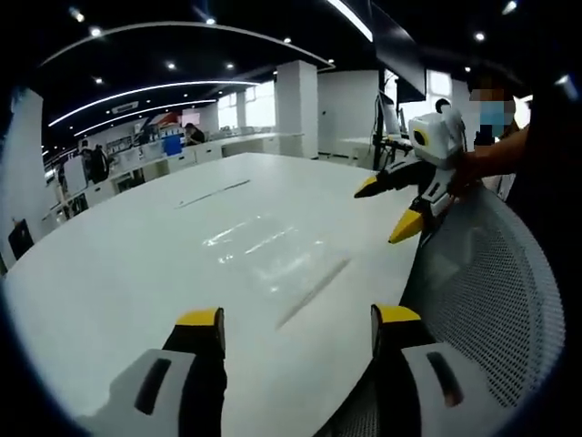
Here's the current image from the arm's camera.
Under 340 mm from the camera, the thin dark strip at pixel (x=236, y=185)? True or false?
false
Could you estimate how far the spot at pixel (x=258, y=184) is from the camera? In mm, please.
Depth: 672 mm.
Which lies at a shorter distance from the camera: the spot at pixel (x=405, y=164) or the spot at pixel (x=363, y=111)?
The spot at pixel (x=405, y=164), it seems.
